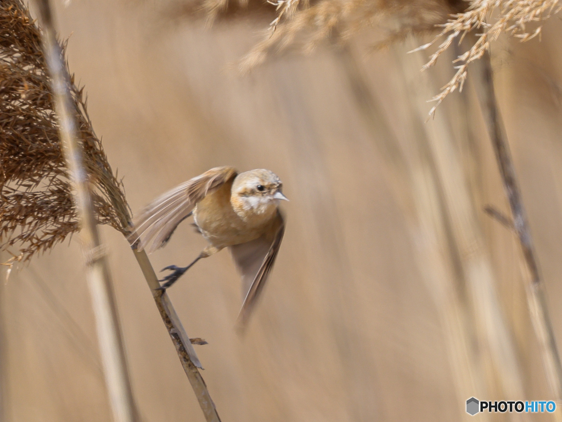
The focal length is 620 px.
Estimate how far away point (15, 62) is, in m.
0.22
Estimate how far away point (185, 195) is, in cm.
24.6
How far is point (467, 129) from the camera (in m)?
0.29
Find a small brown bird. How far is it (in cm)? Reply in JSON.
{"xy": [220, 223], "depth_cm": 27.5}
